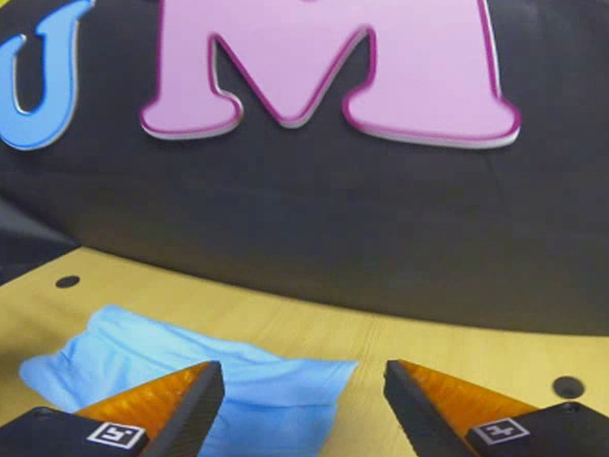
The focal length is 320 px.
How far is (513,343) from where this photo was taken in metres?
0.380

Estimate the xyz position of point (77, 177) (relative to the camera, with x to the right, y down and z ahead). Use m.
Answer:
(-0.361, -0.103, 0.391)

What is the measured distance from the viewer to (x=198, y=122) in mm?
286

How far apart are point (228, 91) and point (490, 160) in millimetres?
247

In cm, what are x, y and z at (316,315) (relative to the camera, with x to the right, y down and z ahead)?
(1.8, 14.9, 46.0)

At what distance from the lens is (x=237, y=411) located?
0.277 meters

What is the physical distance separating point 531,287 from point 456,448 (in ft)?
1.207

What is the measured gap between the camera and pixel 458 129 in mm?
229

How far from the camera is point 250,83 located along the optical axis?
0.808 feet

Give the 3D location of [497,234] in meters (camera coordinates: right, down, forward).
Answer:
(0.208, 0.003, 0.289)

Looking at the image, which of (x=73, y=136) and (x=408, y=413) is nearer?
(x=408, y=413)

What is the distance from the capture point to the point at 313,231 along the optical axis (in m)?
0.357

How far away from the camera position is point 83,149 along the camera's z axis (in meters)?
0.345

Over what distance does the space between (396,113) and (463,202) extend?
0.119 m

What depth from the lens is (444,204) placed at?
0.286 m

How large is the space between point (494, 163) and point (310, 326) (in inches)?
13.54

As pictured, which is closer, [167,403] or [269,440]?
[167,403]

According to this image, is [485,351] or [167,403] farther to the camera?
[485,351]

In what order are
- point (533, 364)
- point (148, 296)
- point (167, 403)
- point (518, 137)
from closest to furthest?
point (167, 403)
point (518, 137)
point (533, 364)
point (148, 296)

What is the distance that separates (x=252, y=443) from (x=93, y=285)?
17.07 inches

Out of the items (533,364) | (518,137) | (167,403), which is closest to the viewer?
(167,403)

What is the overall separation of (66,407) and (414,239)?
47.1cm

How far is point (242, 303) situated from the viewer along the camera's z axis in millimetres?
481
